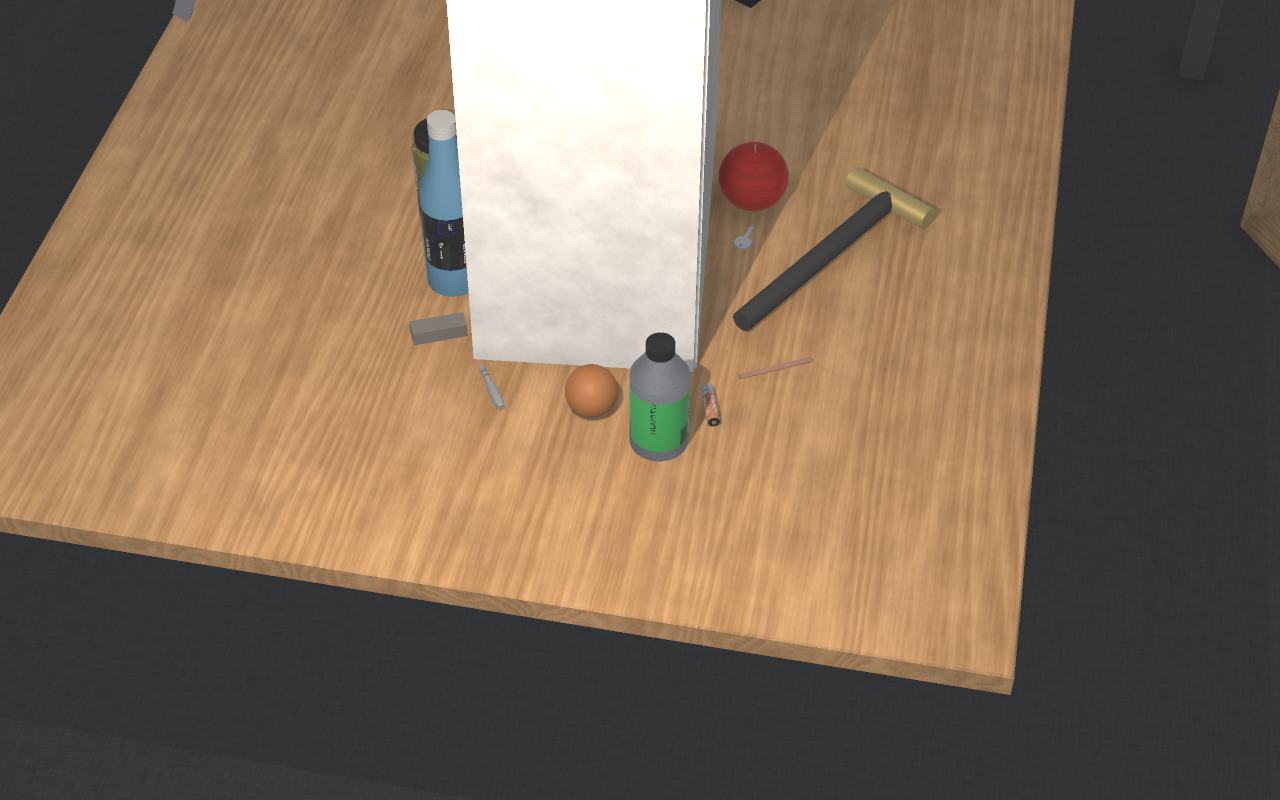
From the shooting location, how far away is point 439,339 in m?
2.289

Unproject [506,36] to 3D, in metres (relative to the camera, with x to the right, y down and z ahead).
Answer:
(-0.125, -0.340, 1.949)

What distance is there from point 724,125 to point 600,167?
0.519 metres

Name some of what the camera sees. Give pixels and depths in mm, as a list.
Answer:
- plug [492, 389]: 2227 mm
- battery [710, 405]: 2207 mm

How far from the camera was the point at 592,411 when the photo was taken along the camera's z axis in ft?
7.161

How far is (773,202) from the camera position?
2410mm

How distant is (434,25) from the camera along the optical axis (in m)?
2.679

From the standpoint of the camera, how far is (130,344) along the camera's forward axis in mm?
2284

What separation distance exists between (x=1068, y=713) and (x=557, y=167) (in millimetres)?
1102

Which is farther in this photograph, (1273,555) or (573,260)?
(1273,555)

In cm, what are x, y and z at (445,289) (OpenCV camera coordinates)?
(-21.8, -12.4, 233.1)

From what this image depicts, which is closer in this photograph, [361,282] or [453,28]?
[453,28]

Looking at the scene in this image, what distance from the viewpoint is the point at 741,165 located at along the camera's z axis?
238.8 cm

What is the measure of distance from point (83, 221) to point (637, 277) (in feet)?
2.291

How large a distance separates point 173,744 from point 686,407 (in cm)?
93.4

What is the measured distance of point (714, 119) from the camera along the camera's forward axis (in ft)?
7.843

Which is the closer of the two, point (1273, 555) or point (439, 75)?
point (439, 75)

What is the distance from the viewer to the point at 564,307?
2203 mm
